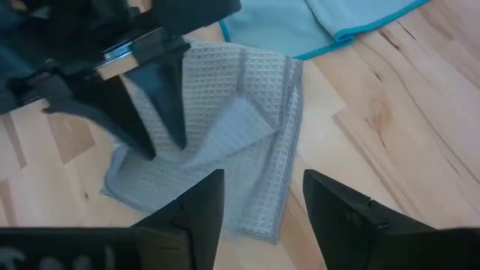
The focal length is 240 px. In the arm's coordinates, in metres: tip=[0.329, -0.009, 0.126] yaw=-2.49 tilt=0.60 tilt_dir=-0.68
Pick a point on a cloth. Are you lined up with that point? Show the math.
Cloth: pixel (242, 79)
Going straight down, the gripper lands at: (273, 185)
Gap right in the image ≈ -0.029 m
Gap up in the image ≈ 0.110 m
Image right, in the arm's axes = (cos(yaw), sin(yaw)) = (cos(-2.49), sin(-2.49)) = (-0.795, -0.606)
Image up, in the arm's axes = (-sin(yaw), cos(yaw)) = (0.606, -0.795)
Move = gap right × image right + gap up × image up = -0.029 × (-0.795, -0.606) + 0.110 × (0.606, -0.795) = (0.090, -0.070) m
New position = tip + move = (0.329, -0.009) + (0.090, -0.070) = (0.419, -0.079) m
Length of the move = √(0.090² + (-0.070)²) = 0.114 m
Lined up (within 0.02 m)? 0.114 ≥ 0.02, so no
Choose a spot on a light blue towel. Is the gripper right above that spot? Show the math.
Light blue towel: pixel (301, 28)
Going straight down, the gripper lands at: (273, 185)
Gap right in the image ≈ 0.036 m
Gap up in the image ≈ 0.175 m
Image right, in the arm's axes = (cos(yaw), sin(yaw)) = (cos(-2.49), sin(-2.49)) = (-0.795, -0.606)
Image up, in the arm's axes = (-sin(yaw), cos(yaw)) = (0.606, -0.795)
Move = gap right × image right + gap up × image up = 0.036 × (-0.795, -0.606) + 0.175 × (0.606, -0.795) = (0.077, -0.161) m
New position = tip + move = (0.329, -0.009) + (0.077, -0.161) = (0.406, -0.170) m
Length of the move = √(0.077² + (-0.161)²) = 0.178 m
Lined up (within 0.02 m)? 0.178 ≥ 0.02, so no
